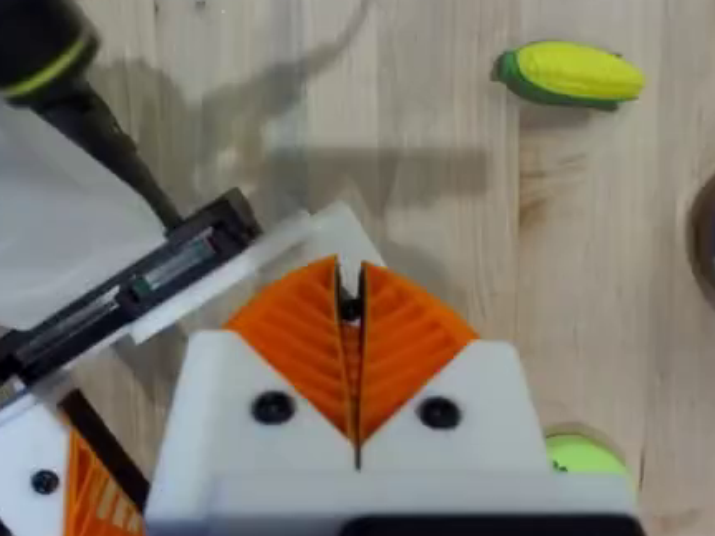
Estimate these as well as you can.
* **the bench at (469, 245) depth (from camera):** 40.6 centimetres.
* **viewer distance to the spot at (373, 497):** 10.8 centimetres.
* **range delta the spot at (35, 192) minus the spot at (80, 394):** -9.4 centimetres.
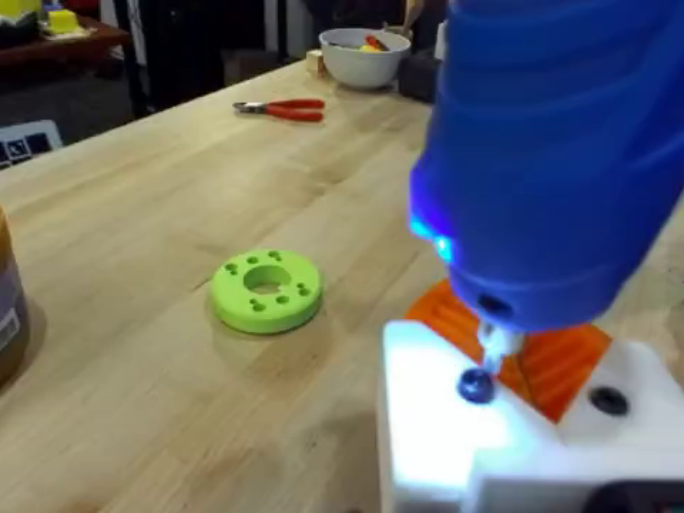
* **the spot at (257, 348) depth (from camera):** 38.8 centimetres.
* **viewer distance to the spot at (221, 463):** 31.1 centimetres.
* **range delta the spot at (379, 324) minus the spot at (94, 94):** -290.7 centimetres.
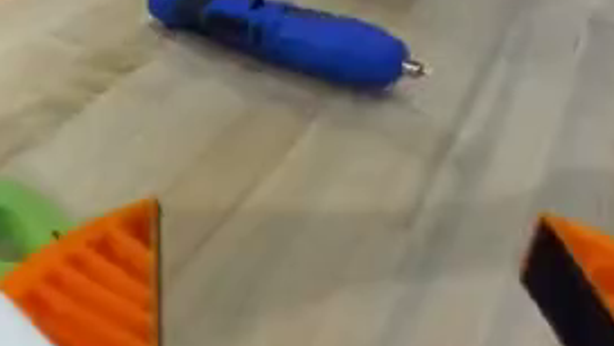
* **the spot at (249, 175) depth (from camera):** 50.9 centimetres.
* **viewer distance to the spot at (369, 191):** 51.7 centimetres.
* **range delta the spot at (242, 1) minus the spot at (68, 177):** 15.6 centimetres.
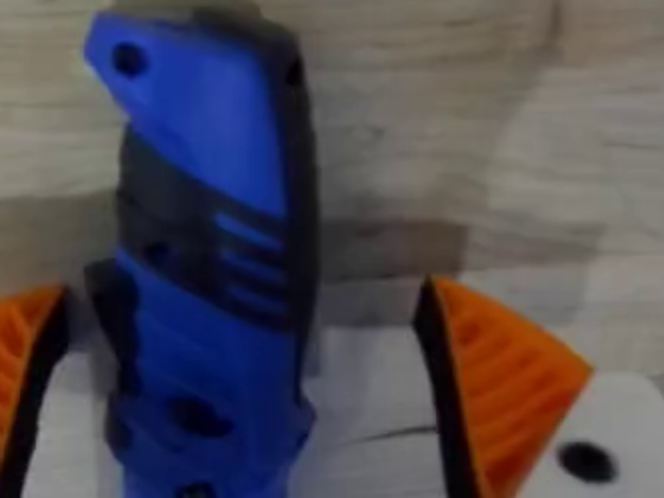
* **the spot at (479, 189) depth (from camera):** 20.7 centimetres.
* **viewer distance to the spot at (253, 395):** 17.5 centimetres.
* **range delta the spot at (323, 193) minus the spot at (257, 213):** 4.0 centimetres.
